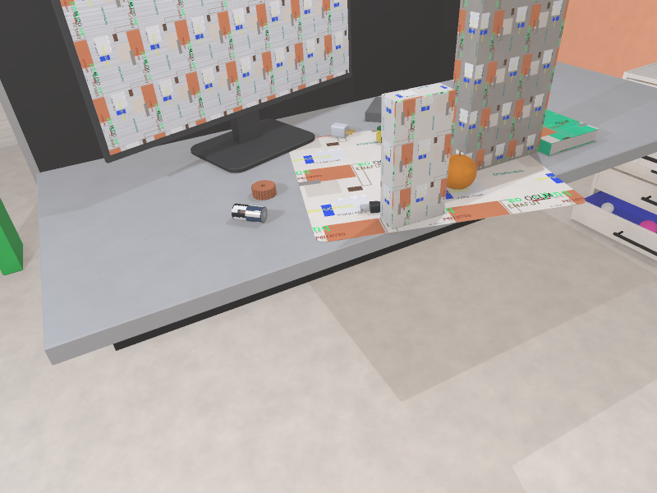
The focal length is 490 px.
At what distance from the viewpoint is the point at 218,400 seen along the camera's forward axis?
4.163 feet

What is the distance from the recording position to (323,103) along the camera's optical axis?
1344mm

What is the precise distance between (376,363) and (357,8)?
0.930 m

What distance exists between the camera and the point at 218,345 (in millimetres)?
1429

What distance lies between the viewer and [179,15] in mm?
809

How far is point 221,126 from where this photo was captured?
1245 millimetres

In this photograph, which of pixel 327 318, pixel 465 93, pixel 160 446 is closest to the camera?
pixel 465 93

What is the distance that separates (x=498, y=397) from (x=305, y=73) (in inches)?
35.46

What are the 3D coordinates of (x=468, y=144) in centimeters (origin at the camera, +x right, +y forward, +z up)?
(23.8, 83.9, 17.4)

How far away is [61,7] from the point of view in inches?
27.09

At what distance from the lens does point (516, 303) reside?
59.45 inches

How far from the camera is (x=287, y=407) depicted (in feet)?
4.067

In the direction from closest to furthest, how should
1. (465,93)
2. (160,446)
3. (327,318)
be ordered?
1. (465,93)
2. (160,446)
3. (327,318)

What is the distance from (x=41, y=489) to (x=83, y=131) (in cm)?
80.2

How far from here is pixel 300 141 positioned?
1006 millimetres

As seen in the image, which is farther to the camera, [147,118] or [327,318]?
[327,318]

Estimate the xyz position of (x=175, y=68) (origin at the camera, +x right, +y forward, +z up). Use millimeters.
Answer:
(-260, 839, 302)

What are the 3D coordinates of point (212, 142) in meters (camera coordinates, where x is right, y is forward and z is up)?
(-0.242, 1.026, 0.216)

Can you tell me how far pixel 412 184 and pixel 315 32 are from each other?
0.496 m

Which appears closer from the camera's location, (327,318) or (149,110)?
(149,110)

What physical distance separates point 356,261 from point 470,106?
0.953 metres

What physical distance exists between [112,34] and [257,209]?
34.2 centimetres
